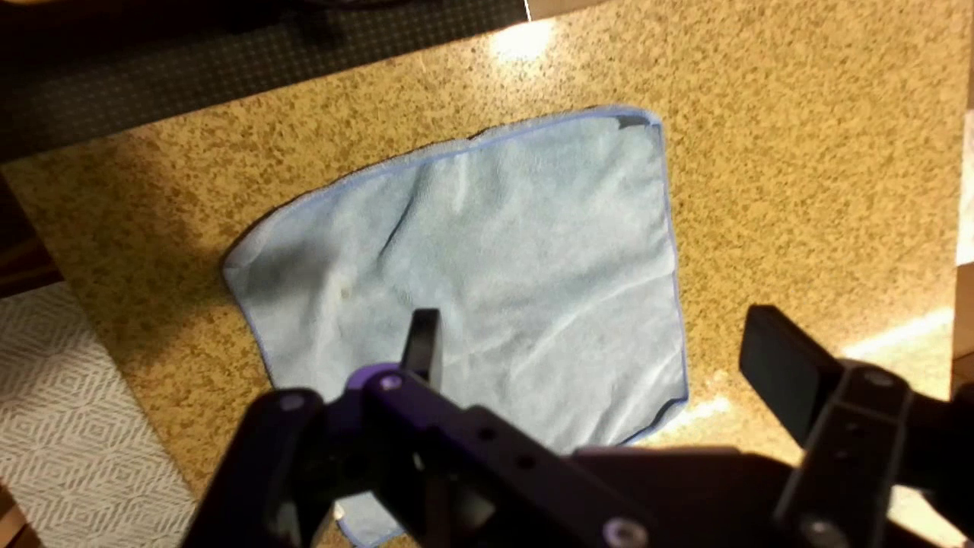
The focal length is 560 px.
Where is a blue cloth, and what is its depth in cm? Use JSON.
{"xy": [517, 259], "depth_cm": 50.8}
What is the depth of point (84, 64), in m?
0.956
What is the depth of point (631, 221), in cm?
52.4
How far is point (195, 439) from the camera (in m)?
0.492
